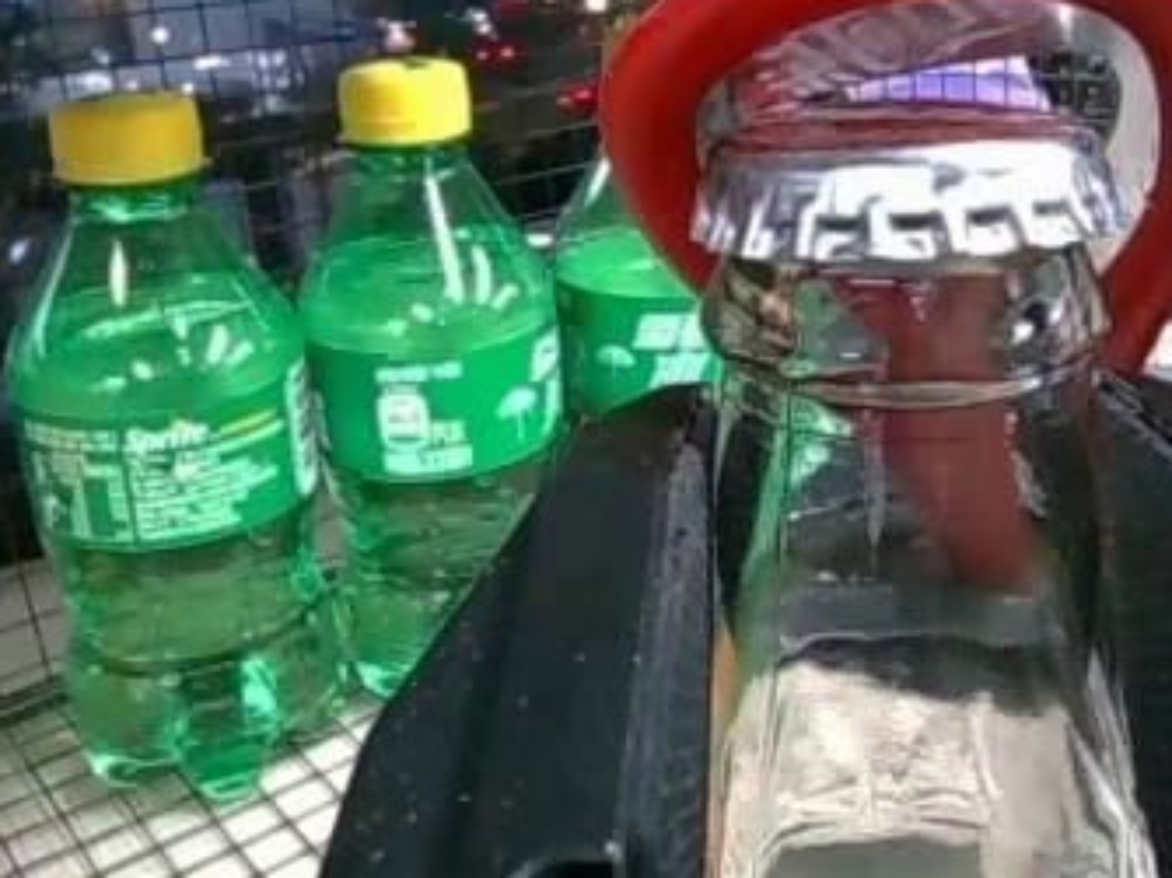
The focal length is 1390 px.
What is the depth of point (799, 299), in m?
0.093
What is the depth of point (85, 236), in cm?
29.3
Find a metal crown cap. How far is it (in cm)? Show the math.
Pixel: (886, 183)
Edge pixels: (701, 185), (1114, 185)
Size in the image = 1114 - 701 = 413 px
True size ≈ 2.8 cm
Depth = focal length · true size / size in the image = 1390 · 2.8 / 413 = 9.4 cm
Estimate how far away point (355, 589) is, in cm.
34.5
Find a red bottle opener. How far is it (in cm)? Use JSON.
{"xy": [736, 29], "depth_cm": 9.3}
